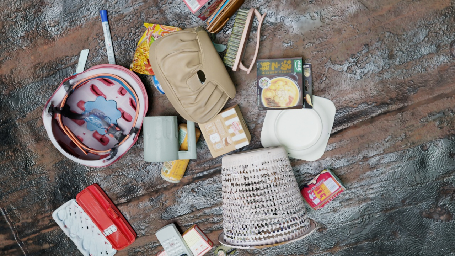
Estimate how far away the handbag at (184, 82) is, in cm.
70.3
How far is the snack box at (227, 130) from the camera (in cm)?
79.1
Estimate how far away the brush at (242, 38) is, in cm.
75.0
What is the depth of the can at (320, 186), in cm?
79.5
